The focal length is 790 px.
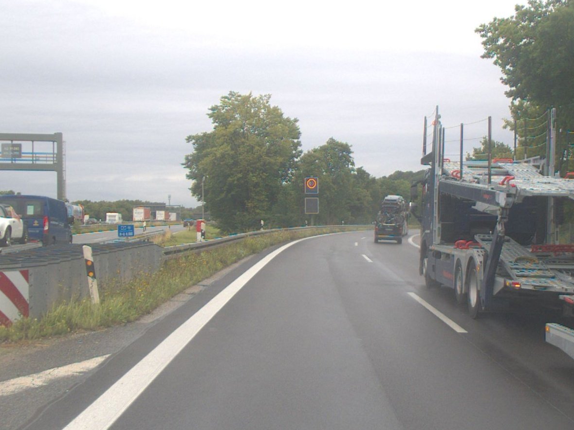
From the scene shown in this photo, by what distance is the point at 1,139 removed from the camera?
2801 inches

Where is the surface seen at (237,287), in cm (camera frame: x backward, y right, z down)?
(-1714, -108, 150)

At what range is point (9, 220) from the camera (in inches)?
962

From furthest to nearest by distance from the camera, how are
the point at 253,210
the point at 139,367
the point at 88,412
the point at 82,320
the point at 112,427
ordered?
1. the point at 253,210
2. the point at 82,320
3. the point at 139,367
4. the point at 88,412
5. the point at 112,427

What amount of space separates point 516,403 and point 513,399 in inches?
8.0

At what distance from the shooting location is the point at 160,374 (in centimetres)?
773

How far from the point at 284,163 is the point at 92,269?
4010 centimetres

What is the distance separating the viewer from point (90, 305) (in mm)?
10960

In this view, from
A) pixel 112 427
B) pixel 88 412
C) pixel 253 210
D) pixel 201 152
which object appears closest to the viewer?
pixel 112 427

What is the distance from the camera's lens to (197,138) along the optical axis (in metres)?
52.6

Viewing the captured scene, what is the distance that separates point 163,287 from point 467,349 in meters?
6.88

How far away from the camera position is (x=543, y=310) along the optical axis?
34.4 ft

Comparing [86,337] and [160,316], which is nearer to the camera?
[86,337]

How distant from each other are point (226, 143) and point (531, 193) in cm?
4096

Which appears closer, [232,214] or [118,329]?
[118,329]

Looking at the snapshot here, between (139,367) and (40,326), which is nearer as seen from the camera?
(139,367)

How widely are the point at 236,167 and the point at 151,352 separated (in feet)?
139

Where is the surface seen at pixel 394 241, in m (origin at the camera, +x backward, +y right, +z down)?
(-53.13, 7.29, 1.68)

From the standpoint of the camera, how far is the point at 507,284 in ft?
34.9

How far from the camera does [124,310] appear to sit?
11107 mm

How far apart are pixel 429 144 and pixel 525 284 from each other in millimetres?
7876

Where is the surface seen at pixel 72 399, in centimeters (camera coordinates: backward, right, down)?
(-665, -180, 147)

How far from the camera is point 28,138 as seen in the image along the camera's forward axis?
71.4 metres
